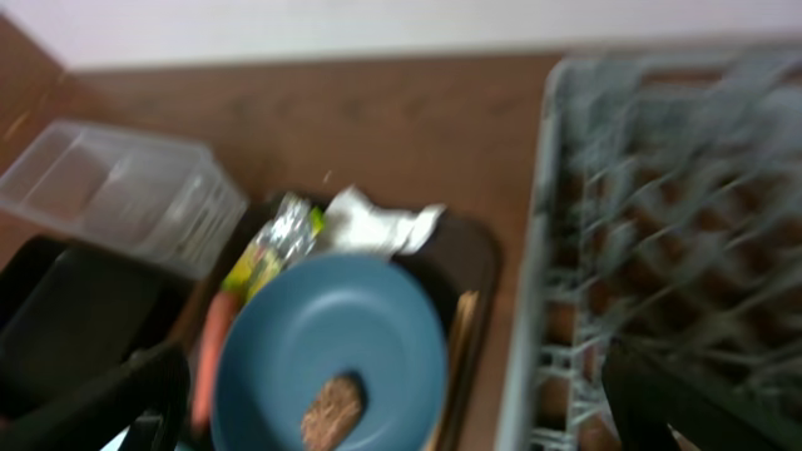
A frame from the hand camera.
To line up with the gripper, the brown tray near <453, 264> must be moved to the left in this image.
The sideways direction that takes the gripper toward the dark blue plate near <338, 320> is left.
